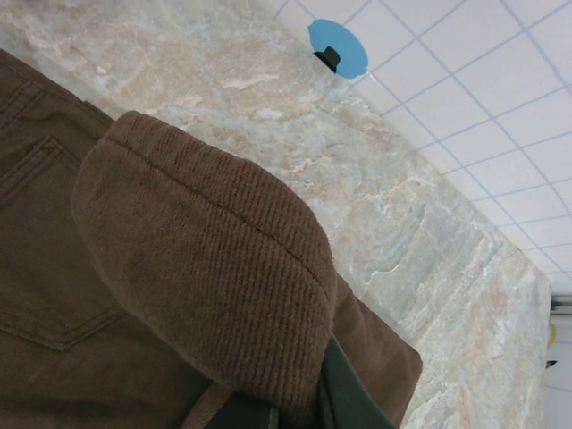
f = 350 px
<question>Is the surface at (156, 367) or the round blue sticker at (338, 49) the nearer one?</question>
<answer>I'd say the surface at (156, 367).</answer>
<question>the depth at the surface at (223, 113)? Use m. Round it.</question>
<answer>0.37 metres or so.</answer>
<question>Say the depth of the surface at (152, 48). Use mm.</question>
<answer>344 millimetres, roughly.</answer>
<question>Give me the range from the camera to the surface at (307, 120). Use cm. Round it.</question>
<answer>That's 43 centimetres.</answer>
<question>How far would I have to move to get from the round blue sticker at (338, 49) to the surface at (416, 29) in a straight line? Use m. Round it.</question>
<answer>Approximately 0.10 metres.</answer>
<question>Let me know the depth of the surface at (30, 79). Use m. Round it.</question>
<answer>It's about 0.25 metres away.</answer>
